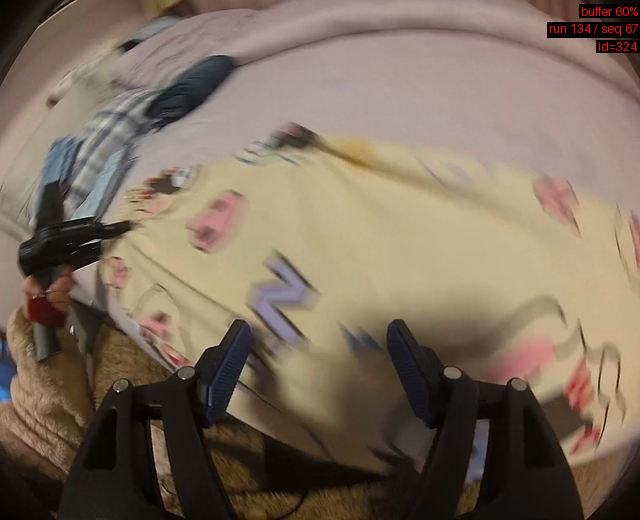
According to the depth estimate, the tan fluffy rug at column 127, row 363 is 22.6 centimetres from the camera.
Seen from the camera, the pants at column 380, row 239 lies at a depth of 14.9 centimetres.
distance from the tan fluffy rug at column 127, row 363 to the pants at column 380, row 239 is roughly 34.5 centimetres
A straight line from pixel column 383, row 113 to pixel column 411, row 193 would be 11.7 centimetres long.
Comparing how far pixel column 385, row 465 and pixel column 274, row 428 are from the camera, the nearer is pixel column 385, row 465.
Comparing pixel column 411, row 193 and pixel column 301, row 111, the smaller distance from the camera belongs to pixel column 411, row 193.
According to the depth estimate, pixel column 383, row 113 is 20.7 centimetres from the camera.
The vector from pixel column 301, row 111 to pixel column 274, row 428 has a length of 31.3 centimetres.
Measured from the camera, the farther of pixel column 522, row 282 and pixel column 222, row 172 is pixel column 222, row 172.
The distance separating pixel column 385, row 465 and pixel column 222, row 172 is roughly 29.1 centimetres.
